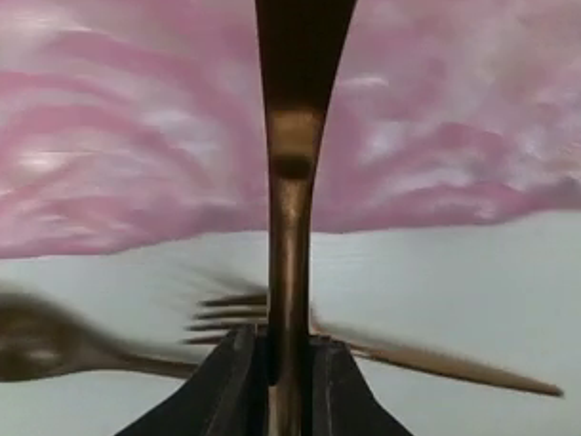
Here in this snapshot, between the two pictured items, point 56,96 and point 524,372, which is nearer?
point 56,96

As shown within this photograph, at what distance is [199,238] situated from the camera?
28.8 cm

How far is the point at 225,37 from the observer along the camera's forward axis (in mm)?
247

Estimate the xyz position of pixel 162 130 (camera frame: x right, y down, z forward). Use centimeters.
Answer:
(-4.2, -2.8, 25.0)

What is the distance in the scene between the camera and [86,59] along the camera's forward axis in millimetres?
236

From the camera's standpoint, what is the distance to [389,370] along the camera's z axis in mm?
345

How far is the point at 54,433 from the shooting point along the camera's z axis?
1.003 ft

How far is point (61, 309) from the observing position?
0.283 metres

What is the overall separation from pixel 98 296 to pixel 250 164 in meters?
0.080

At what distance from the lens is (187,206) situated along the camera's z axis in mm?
262

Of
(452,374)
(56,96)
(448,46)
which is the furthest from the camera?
(452,374)

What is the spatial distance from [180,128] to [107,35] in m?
0.037

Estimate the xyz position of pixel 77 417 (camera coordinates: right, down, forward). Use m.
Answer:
(-0.088, 0.082, 0.305)

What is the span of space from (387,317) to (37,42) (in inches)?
7.24

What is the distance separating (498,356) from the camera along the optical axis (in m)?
0.363

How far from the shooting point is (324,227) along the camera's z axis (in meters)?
0.289

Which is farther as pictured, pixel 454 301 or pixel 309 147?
pixel 454 301

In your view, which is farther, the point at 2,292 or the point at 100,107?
the point at 2,292

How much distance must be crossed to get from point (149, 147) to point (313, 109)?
12.5 centimetres

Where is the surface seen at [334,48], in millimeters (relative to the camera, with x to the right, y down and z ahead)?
(8, -30, 134)

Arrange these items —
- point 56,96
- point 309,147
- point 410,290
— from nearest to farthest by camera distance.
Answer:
point 309,147, point 56,96, point 410,290

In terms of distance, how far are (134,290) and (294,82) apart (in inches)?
6.84

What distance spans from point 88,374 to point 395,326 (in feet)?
0.440
